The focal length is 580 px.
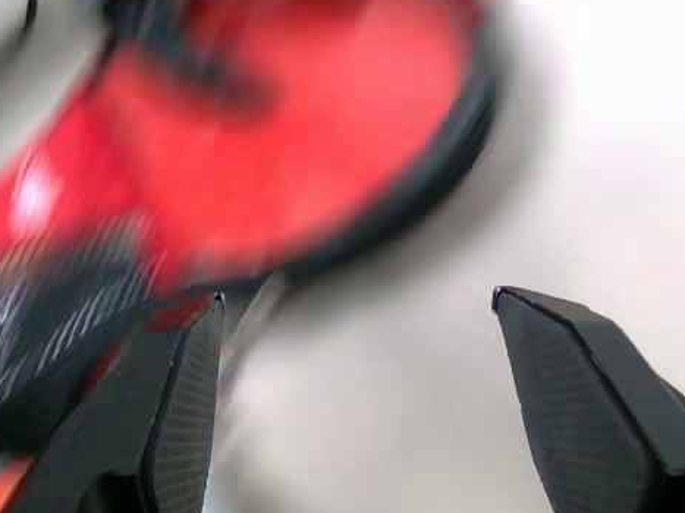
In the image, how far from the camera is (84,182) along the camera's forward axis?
0.747 feet

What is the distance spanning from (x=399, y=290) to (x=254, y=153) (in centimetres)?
7.8

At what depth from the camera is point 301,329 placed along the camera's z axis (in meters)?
0.205

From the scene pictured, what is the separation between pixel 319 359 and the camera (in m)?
0.200

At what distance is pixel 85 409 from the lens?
66 millimetres

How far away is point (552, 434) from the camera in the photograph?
0.276 feet

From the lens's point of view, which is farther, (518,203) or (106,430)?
(518,203)

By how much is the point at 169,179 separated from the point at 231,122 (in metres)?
0.034

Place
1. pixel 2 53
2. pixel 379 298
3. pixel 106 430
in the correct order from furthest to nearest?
pixel 2 53 → pixel 379 298 → pixel 106 430

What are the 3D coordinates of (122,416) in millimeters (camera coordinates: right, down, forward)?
(-25, 18, 64)

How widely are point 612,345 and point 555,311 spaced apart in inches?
0.43

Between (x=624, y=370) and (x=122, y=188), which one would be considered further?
(x=122, y=188)

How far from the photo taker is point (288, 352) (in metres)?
0.203

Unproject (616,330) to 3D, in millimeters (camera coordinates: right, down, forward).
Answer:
(36, 10, 79)

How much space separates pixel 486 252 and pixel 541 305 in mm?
120

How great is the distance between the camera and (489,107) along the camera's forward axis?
212 millimetres

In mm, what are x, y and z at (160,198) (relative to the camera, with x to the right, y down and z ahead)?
(-71, -23, 221)

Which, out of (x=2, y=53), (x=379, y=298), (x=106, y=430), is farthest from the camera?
(x=2, y=53)

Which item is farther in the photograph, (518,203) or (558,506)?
(518,203)

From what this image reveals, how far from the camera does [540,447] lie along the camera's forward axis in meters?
0.089

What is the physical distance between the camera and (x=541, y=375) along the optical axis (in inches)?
3.47

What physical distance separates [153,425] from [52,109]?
24.6 cm
